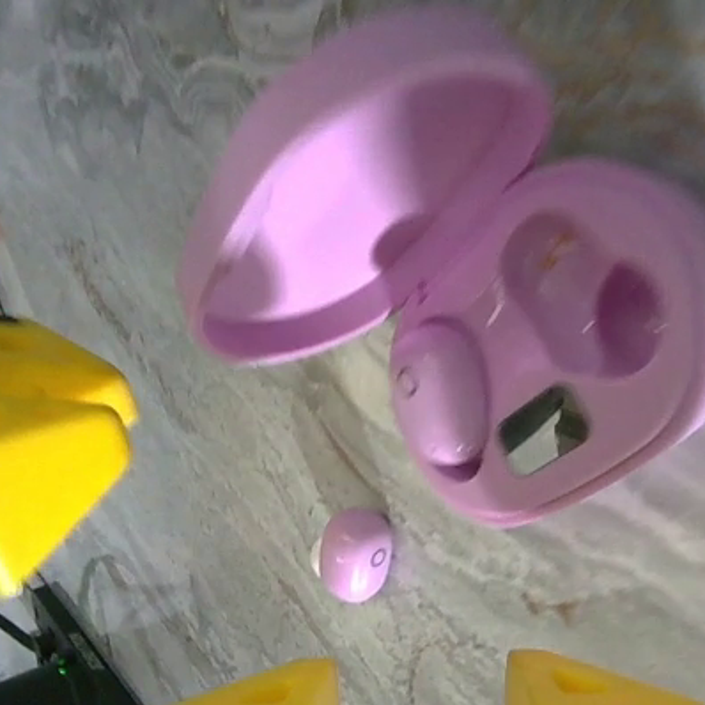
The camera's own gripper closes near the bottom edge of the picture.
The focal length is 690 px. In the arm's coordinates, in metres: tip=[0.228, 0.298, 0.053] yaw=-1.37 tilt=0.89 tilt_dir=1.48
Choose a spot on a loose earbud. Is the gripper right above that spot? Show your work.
Loose earbud: pixel (355, 553)
Going straight down, the gripper lands at: (589, 601)
Gap right in the image ~ -0.051 m
Gap up in the image ~ -0.004 m
Image right, in the arm's axes = (cos(yaw), sin(yaw)) = (cos(-1.37), sin(-1.37)) = (0.199, -0.980)
Image up, in the arm's axes = (-sin(yaw), cos(yaw)) = (0.980, 0.199)
Move = gap right * image right + gap up * image up = -0.051 * (0.199, -0.980) + (-0.004) * (0.980, 0.199) = (-0.014, 0.049) m
Target = tip + move = (0.228, 0.298) + (-0.014, 0.049) = (0.214, 0.347) m
Length of the move = sqrt((-0.014)**2 + 0.049**2) = 0.051 m
Lined up (within 0.02 m)? 0.051 >= 0.02, so no
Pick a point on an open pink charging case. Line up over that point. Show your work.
Open pink charging case: pixel (590, 337)
Going straight down, the gripper lands at: (589, 601)
Gap right in the image ~ 0.011 m
Gap up in the image ~ 0.046 m
Image right, in the arm's axes = (cos(yaw), sin(yaw)) = (cos(-1.37), sin(-1.37)) = (0.199, -0.980)
Image up, in the arm's axes = (-sin(yaw), cos(yaw)) = (0.980, 0.199)
Move = gap right * image right + gap up * image up = 0.011 * (0.199, -0.980) + 0.046 * (0.980, 0.199) = (0.047, -0.002) m
Target = tip + move = (0.228, 0.298) + (0.047, -0.002) = (0.275, 0.296) m
Length of the move = sqrt(0.047**2 + (-0.002)**2) = 0.047 m
Lined up before the move (within 0.02 m)? 0.047 >= 0.02, so no
